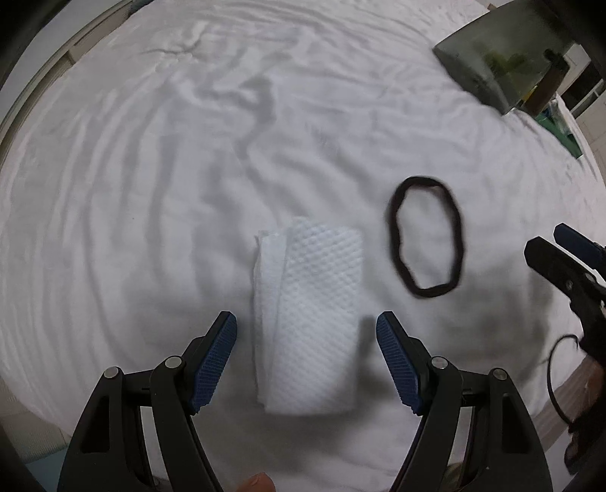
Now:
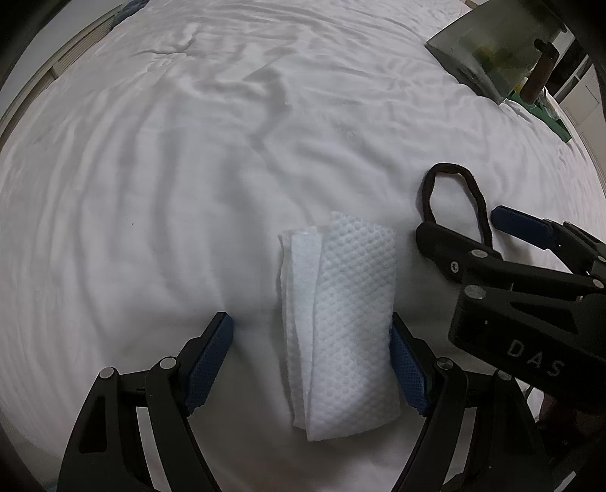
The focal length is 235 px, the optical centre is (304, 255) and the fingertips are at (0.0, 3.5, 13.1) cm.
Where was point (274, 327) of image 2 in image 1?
[247, 314]
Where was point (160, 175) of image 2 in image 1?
[158, 179]
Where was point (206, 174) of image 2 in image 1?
[196, 179]
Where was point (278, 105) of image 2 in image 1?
[265, 114]
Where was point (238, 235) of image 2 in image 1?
[219, 234]
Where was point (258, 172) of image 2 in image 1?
[240, 178]
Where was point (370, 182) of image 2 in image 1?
[339, 191]
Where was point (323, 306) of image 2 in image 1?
[286, 298]
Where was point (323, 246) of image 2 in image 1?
[287, 247]
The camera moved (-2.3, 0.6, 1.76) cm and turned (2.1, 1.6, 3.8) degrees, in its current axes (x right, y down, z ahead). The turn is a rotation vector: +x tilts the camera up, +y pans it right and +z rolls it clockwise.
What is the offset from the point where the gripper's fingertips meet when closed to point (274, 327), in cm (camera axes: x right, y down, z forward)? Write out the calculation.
In image 1: (247, 314)
Lens distortion: too large to triangulate
Depth by eye ≈ 11.2 cm
Right of the camera ≈ -1.5 cm
Down from the camera ≈ 3.6 cm
From the fingertips = (right, down, depth) − fingertips = (-1.5, 3.6, 11.2) − (0.0, 3.5, 13.1) = (-1.5, 0.1, -1.9) cm
Between the fingers? yes
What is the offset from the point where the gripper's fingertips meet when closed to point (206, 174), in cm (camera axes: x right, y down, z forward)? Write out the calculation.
In image 1: (196, 179)
Lens distortion: too large to triangulate
Depth by eye ≈ 12.6 cm
Right of the camera ≈ -5.9 cm
Down from the camera ≈ -4.9 cm
From the fingertips = (right, down, depth) − fingertips = (-5.9, -4.9, 12.6) − (0.0, 3.5, 13.1) = (-5.9, -8.4, -0.5) cm
Between the fingers? no
